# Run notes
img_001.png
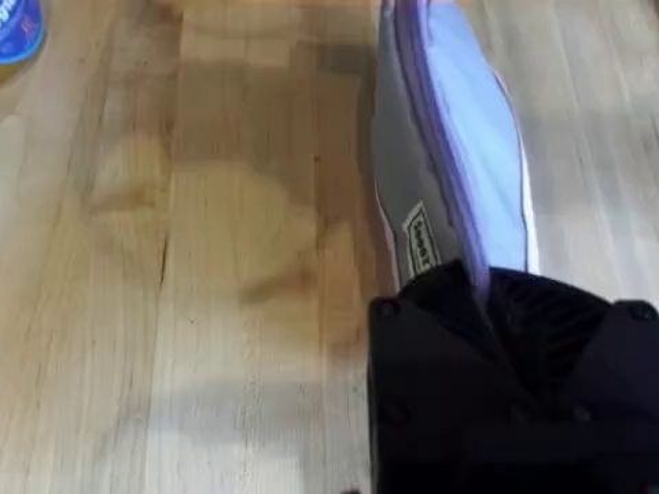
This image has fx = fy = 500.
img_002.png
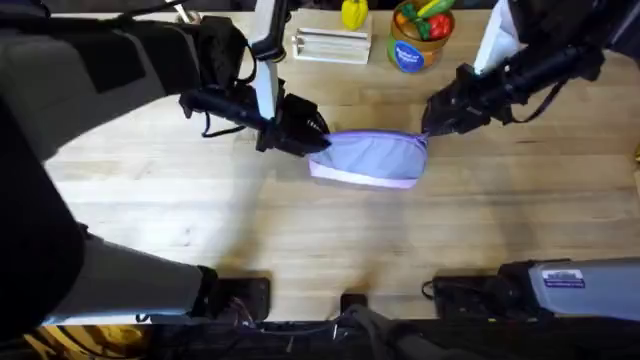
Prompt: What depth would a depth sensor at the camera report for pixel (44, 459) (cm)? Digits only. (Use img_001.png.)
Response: 26.3

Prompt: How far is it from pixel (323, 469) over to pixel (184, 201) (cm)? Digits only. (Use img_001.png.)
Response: 17.8

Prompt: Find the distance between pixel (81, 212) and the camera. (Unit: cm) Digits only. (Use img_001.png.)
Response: 31.3

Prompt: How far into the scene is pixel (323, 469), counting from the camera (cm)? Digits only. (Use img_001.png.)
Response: 26.2

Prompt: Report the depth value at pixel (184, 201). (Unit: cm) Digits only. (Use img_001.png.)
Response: 31.7

